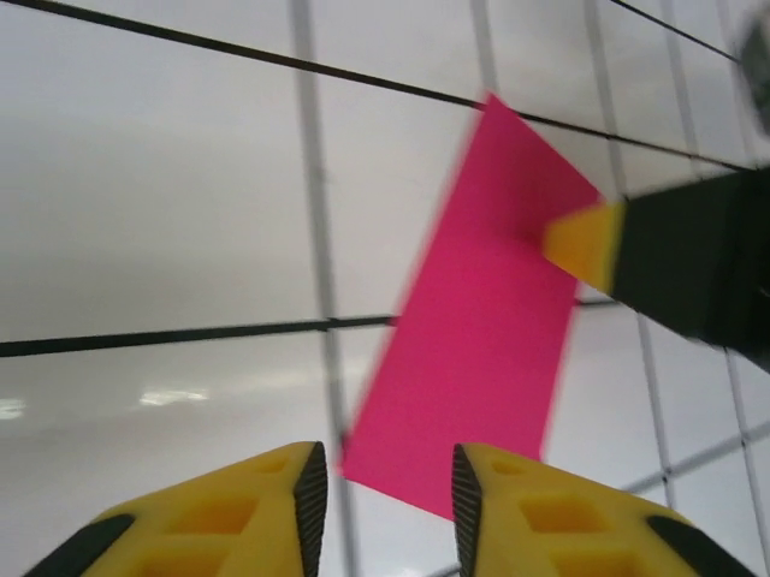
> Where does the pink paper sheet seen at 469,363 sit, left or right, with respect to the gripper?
right
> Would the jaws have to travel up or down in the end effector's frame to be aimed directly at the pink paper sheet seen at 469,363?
down
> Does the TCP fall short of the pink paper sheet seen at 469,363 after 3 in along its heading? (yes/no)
yes
